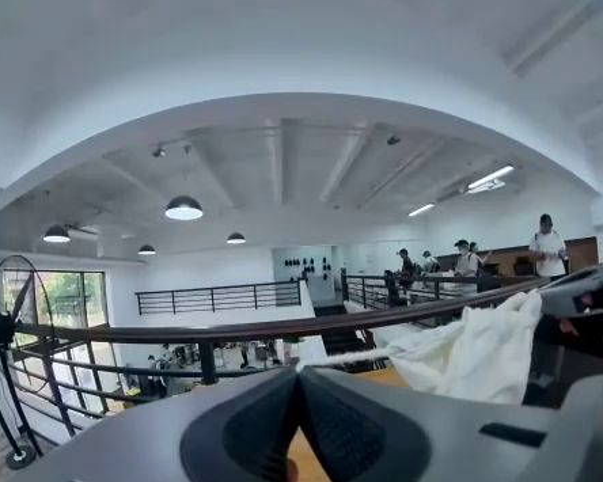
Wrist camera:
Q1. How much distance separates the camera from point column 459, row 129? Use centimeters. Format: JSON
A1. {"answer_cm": 121}

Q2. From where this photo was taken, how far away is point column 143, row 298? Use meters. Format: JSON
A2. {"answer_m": 5.88}

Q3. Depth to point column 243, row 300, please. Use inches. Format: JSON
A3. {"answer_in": 251}

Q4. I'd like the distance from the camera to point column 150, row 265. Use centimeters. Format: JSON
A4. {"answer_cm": 610}

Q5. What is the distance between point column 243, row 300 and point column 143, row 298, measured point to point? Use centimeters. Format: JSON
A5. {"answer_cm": 370}

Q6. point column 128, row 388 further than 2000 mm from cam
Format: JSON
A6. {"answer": true}

